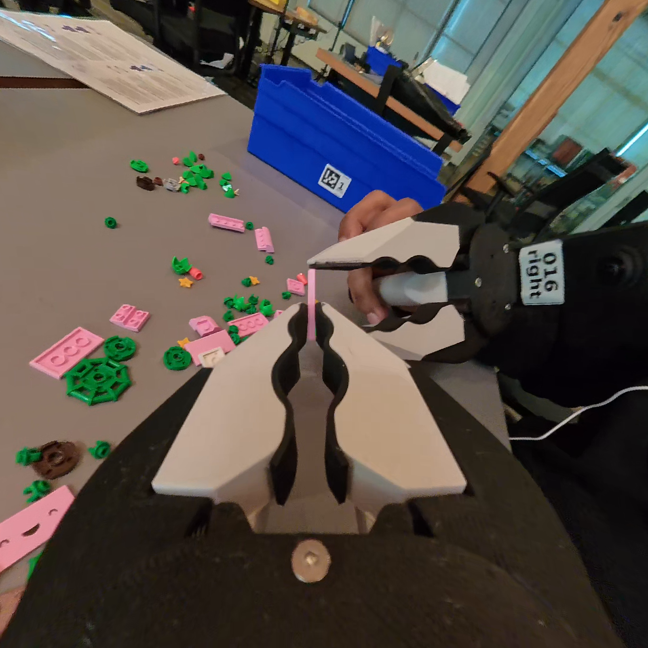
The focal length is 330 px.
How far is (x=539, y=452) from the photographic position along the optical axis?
0.975ft

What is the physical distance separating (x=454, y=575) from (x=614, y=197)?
4.338 meters

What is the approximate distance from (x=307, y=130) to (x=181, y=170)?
0.582ft

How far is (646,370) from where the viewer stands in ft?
0.975

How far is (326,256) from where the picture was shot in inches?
5.94

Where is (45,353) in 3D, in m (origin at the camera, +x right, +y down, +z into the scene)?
(-0.146, 0.016, 0.165)

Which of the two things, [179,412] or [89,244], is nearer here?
[179,412]

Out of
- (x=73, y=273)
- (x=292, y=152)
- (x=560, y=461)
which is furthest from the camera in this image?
(x=292, y=152)

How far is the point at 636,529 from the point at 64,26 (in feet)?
2.798

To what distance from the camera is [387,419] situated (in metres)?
0.079

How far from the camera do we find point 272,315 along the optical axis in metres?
0.268

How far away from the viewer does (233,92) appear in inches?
122.85

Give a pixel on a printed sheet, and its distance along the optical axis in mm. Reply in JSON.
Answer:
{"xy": [96, 60], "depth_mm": 451}

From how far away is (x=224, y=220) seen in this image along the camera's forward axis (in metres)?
0.324

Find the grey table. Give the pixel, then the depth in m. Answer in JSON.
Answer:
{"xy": [12, 244], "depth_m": 0.204}

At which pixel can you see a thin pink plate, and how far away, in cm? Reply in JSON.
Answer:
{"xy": [311, 307], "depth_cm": 13.8}

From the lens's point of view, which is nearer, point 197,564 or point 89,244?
point 197,564

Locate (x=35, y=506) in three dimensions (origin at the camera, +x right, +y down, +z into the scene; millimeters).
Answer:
(-116, 74, 125)

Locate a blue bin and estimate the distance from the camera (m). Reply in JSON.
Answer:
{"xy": [342, 161], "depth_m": 0.452}

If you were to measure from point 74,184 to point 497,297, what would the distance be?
0.339 meters

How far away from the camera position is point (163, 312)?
22.4cm
